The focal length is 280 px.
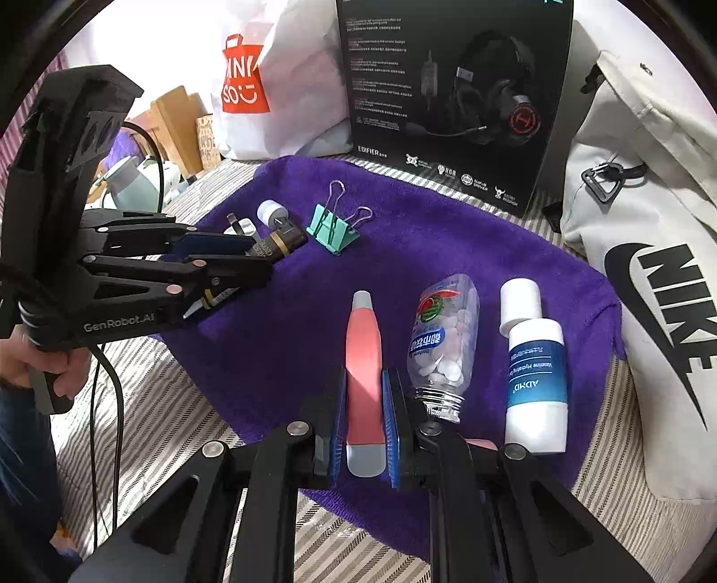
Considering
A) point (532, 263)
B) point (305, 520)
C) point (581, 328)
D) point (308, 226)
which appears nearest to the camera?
point (305, 520)

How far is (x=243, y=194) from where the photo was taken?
0.236m

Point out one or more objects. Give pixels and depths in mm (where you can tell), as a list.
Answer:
- white lotion bottle (535, 372): 120 mm
- clear candy bottle (442, 340)
- pink tube (364, 358): 121 mm

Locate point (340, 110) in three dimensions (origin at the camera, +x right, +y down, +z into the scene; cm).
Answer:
(-2.7, -22.2, 25.8)

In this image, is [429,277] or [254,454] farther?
[429,277]

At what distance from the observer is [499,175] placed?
0.212 m

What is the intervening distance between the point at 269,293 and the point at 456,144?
0.212 meters

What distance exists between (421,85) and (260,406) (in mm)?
285

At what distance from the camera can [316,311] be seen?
189 mm

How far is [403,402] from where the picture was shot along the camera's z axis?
0.091 meters

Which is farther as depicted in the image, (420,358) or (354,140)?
(354,140)

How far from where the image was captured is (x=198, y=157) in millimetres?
645

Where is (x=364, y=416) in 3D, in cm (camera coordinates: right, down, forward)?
(0.0, 4.6, 10.7)

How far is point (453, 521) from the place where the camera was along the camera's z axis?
0.043m

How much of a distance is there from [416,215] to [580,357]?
163mm

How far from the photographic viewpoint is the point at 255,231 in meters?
0.202

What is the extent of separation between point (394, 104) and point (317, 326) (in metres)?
0.222

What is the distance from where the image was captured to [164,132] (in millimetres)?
538
